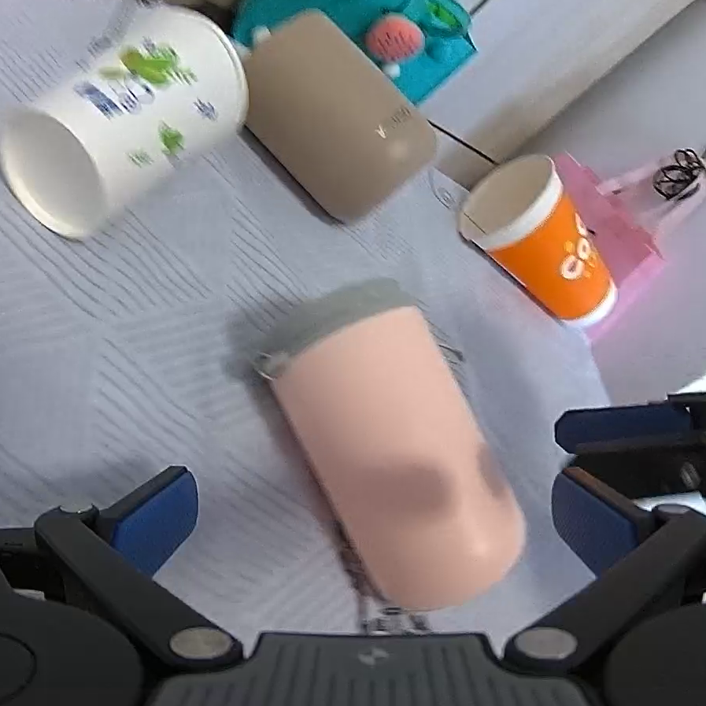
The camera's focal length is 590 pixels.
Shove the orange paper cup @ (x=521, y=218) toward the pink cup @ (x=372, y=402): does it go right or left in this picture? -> left
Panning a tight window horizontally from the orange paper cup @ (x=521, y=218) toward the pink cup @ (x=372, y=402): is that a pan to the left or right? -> left
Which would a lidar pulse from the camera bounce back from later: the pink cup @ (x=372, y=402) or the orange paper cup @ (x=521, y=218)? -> the orange paper cup
